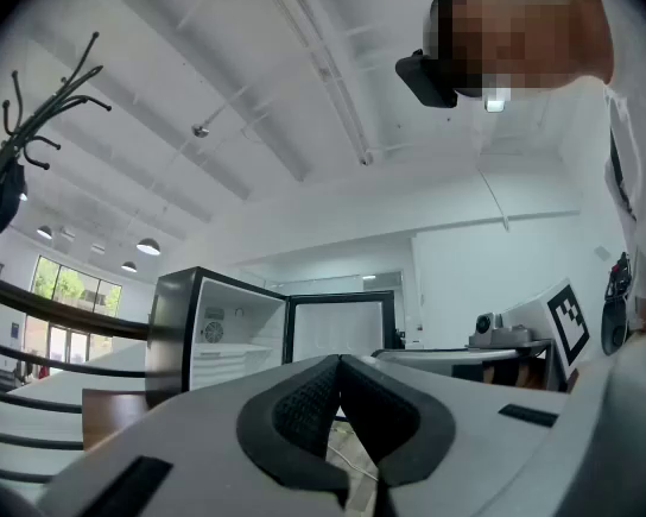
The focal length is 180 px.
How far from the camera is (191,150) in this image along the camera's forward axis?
2886mm

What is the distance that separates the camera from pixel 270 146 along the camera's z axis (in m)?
2.783

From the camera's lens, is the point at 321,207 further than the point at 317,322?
Yes

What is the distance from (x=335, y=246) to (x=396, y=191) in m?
1.320

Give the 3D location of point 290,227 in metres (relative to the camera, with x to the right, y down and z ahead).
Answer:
(-0.620, -0.588, 3.383)

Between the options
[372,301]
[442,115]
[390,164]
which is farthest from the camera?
[390,164]

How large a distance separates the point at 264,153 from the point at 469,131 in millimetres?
3632

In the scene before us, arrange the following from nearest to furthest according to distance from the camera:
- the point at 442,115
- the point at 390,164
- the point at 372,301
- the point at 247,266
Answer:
the point at 372,301 < the point at 442,115 < the point at 390,164 < the point at 247,266

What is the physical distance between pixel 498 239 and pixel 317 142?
124.79 inches

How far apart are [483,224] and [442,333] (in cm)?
159.4

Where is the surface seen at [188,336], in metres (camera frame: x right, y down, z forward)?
(-0.386, 0.215, 0.422)

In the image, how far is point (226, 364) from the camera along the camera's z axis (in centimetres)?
72.7

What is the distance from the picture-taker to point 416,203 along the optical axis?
7.906 feet

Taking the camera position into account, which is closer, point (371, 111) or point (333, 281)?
point (371, 111)

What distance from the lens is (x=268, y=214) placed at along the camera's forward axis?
3794 mm

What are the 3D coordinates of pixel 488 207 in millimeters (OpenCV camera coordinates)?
(2228, -741, 1845)

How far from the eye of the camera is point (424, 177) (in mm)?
2484

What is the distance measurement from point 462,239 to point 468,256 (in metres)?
0.242

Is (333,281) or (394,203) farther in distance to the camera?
(333,281)

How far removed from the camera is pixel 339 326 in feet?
2.317

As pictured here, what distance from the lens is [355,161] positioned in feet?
10.314

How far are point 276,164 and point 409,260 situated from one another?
331.2 centimetres

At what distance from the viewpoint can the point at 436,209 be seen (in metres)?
2.226
